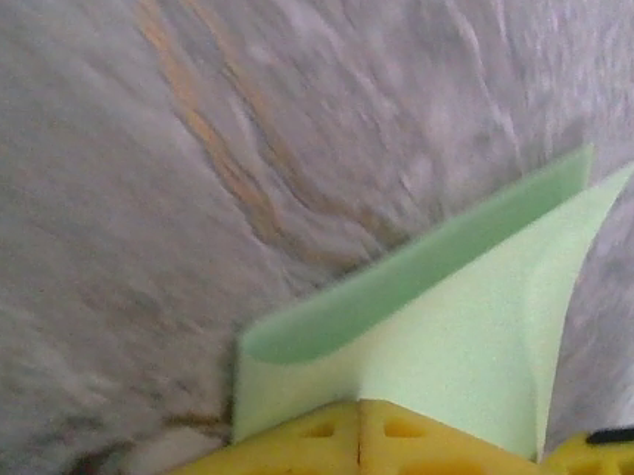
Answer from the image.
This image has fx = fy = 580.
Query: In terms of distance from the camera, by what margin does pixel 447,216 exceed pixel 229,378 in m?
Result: 0.022 m
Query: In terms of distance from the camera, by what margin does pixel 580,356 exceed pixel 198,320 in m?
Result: 0.101 m
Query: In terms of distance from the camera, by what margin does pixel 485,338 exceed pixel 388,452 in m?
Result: 0.045 m
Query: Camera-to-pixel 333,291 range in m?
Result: 0.081 m
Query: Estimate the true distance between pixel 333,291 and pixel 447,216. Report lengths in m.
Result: 0.026 m
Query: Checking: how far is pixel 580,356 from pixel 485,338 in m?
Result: 0.067 m
